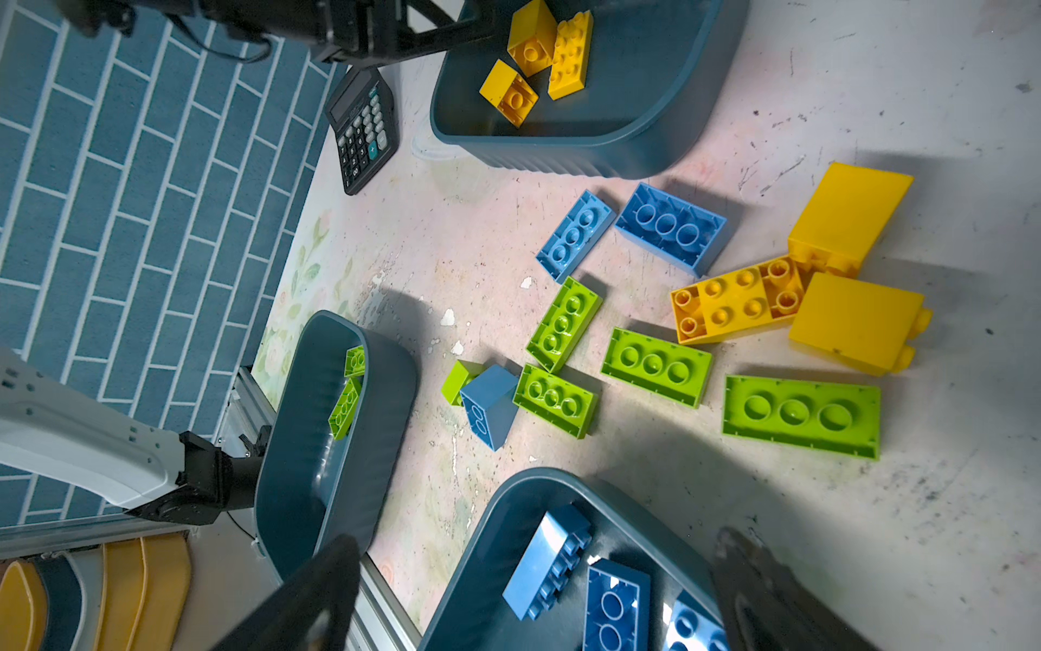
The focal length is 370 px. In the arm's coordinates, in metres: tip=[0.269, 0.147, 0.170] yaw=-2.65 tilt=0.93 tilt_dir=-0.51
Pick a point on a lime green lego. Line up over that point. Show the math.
Lime green lego: pixel (808, 414)
Spot straight below the gripper: (681, 493)
Offset right in the image ~ 0.067 m
Offset up in the image ~ 0.038 m
Image right, in the arm's axes = (cos(yaw), sin(yaw)) = (cos(-2.65), sin(-2.65)) = (-0.882, -0.472)
Image up, in the arm's axes = (-sin(yaw), cos(yaw)) = (0.472, -0.882)
Move = offset right * image right + offset up * image up = 0.067 * (-0.882, -0.472) + 0.038 * (0.472, -0.882) = (-0.041, -0.065) m
Target = tip + move = (0.269, 0.147) + (-0.041, -0.065) = (0.228, 0.082) m
Distance to move = sqrt((-0.041)**2 + (-0.065)**2) = 0.077 m
Lined up before moving (within 0.02 m)? 0.077 >= 0.02, so no
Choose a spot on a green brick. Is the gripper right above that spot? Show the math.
Green brick: pixel (576, 304)
Spot straight below the gripper: (681, 493)
Offset right in the image ~ -0.057 m
Offset up in the image ~ 0.120 m
Image right, in the arm's axes = (cos(yaw), sin(yaw)) = (cos(-2.65), sin(-2.65)) = (-0.882, -0.472)
Image up, in the arm's axes = (-sin(yaw), cos(yaw)) = (0.472, -0.882)
Move = offset right * image right + offset up * image up = -0.057 * (-0.882, -0.472) + 0.120 * (0.472, -0.882) = (0.107, -0.079) m
Target = tip + move = (0.269, 0.147) + (0.107, -0.079) = (0.376, 0.068) m
Distance to move = sqrt(0.107**2 + (-0.079)**2) = 0.133 m
Lined up (within 0.02 m)? 0.133 >= 0.02, so no
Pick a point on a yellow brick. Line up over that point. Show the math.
Yellow brick: pixel (858, 195)
Spot straight below the gripper: (681, 493)
Offset right in the image ~ 0.101 m
Offset up in the image ~ 0.127 m
Image right, in the arm's axes = (cos(yaw), sin(yaw)) = (cos(-2.65), sin(-2.65)) = (-0.882, -0.472)
Image up, in the arm's axes = (-sin(yaw), cos(yaw)) = (0.472, -0.882)
Move = offset right * image right + offset up * image up = 0.101 * (-0.882, -0.472) + 0.127 * (0.472, -0.882) = (-0.029, -0.160) m
Target = tip + move = (0.269, 0.147) + (-0.029, -0.160) = (0.240, -0.013) m
Distance to move = sqrt((-0.029)**2 + (-0.160)**2) = 0.163 m
Lined up before moving (within 0.02 m)? 0.163 >= 0.02, so no
